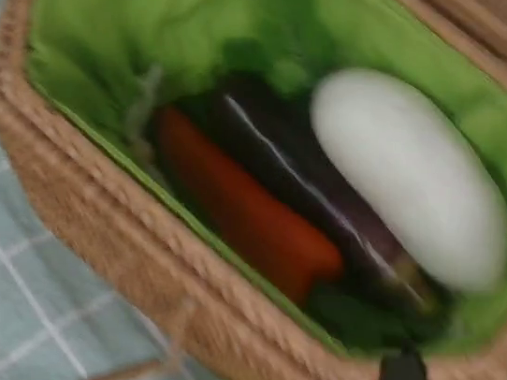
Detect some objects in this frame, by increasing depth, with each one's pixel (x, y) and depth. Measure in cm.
orange carrot: [288, 251], 39.2 cm
purple eggplant: [273, 138], 41.6 cm

